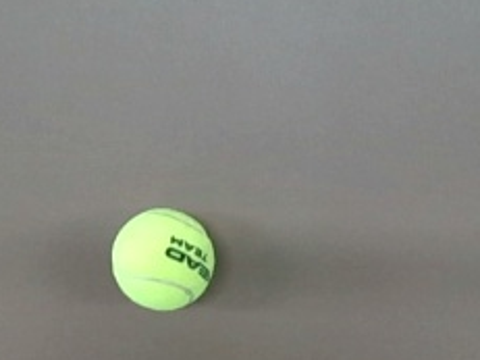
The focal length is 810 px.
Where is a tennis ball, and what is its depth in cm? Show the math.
Position in the image: (165, 246)
Edges: (163, 209), (163, 309)
Apparent size = 309 - 209 = 100 px
Real size ≈ 6.2 cm
Depth = focal length * real size / apparent size = 810 * 6.2 / 100 = 50.2 cm
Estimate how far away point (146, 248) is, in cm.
49.5
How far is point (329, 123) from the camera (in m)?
0.518
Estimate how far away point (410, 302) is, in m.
0.547
